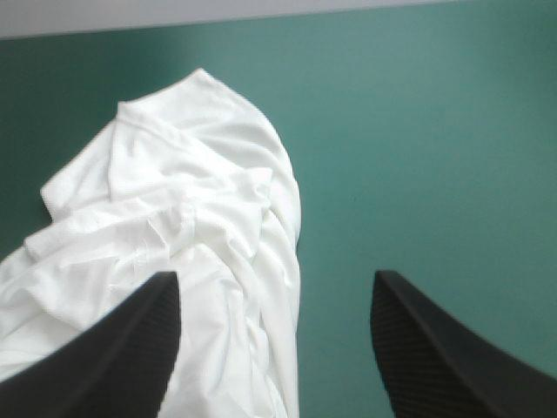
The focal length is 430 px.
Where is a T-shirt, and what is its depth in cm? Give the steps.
Position in the image: (192, 200)
Edges: (24, 242), (296, 244)
Size in the image = sqrt((296 - 24)^2 + (244 - 242)^2) = 272 px
Actual size ≈ 21.9 cm
Depth = focal length * actual size / size in the image = 430 * 21.9 / 272 = 34.6 cm
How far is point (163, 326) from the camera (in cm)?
10.3
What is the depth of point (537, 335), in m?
0.306
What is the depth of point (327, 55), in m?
0.558
